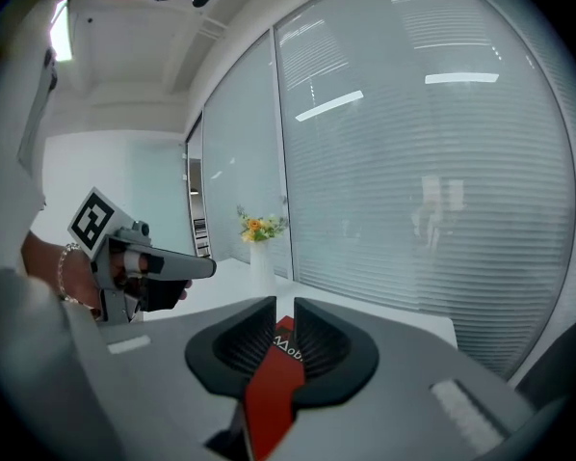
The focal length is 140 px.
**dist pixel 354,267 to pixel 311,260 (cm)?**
It comes to 18.1 centimetres.

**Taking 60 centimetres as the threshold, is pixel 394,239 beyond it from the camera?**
No.

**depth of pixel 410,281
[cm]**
Roughly 35.6 centimetres.

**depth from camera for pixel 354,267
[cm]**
Around 47.9 centimetres.

